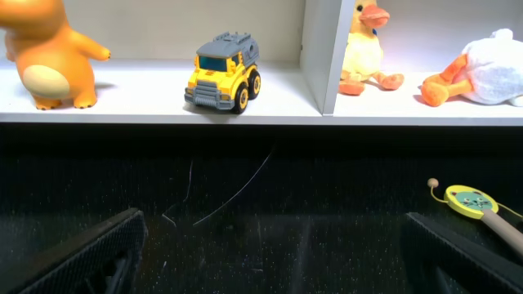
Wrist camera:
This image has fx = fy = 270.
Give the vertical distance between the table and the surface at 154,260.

0.0 cm

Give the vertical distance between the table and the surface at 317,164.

0.0 cm

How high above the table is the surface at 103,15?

16.2 cm

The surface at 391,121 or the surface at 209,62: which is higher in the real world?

the surface at 209,62

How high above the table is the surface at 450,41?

14.2 cm

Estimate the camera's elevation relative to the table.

22.9 cm

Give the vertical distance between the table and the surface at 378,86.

9.6 cm

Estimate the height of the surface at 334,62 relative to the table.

15.0 cm

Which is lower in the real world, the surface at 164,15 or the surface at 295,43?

the surface at 295,43

